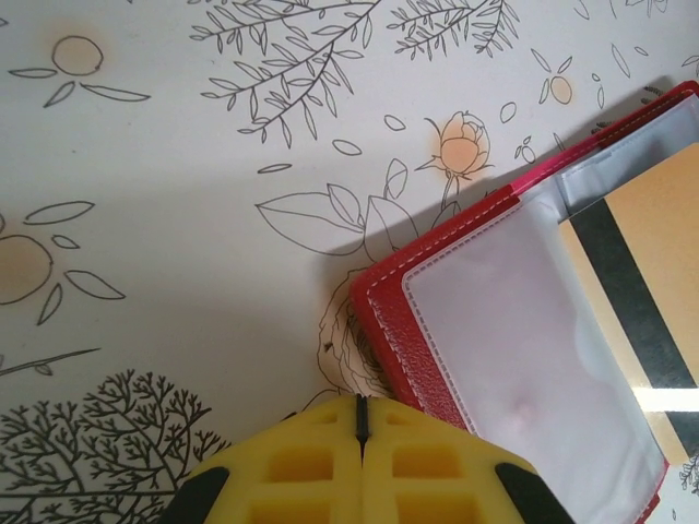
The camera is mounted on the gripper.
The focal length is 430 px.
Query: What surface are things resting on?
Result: They are on a white surface printed with line drawings of plants and flowers, with soft orange accents.
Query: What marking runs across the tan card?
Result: A dark stripe
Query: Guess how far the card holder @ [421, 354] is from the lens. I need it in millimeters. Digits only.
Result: 96
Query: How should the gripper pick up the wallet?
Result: Grip it gently by its stitched edge, keeping it level so the card doesn't slide out.
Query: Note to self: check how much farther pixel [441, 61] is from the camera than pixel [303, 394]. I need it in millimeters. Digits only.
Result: 24
